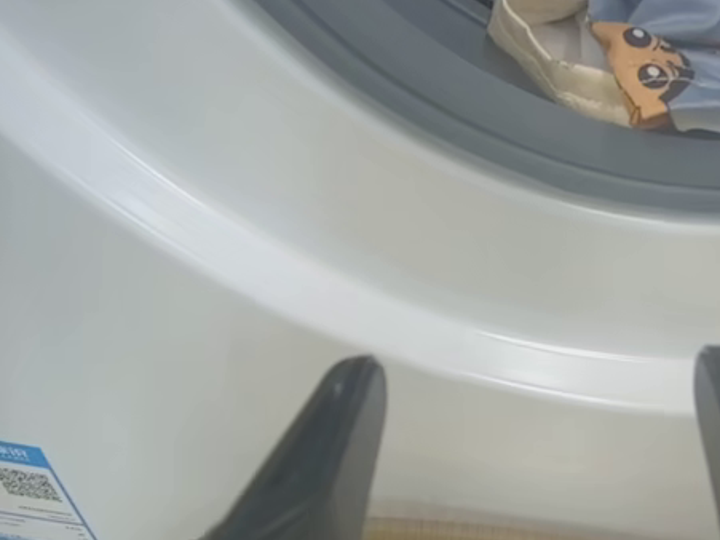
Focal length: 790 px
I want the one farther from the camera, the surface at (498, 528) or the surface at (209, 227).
the surface at (498, 528)

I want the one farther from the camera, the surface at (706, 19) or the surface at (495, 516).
the surface at (495, 516)

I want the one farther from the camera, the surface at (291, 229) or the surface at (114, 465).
the surface at (114, 465)

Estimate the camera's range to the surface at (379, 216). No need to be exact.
24 cm

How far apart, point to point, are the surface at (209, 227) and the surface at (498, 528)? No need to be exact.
16 cm

